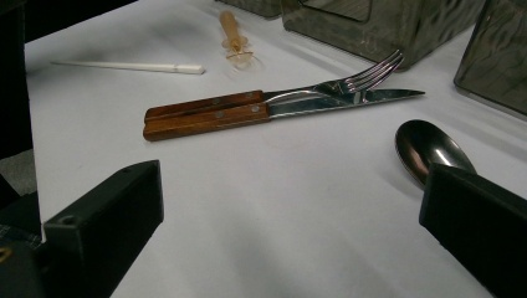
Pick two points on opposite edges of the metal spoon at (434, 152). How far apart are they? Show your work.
Real size ≈ 2.8 cm
Edges: (412, 175), (449, 138)
Size in the image = √((449 - 412)² + (175 - 138)²) = 52 px
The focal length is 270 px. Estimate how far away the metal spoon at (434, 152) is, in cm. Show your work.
Depth = focal length × real size / size in the image = 270 × 2.8 / 52 = 14.5 cm
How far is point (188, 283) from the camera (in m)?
0.132
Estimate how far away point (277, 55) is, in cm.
26.0
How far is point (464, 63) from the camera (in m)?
0.173
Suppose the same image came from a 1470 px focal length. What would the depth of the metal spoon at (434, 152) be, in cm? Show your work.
Depth = focal length × real size / size in the image = 1470 × 2.8 / 52 = 79.2 cm
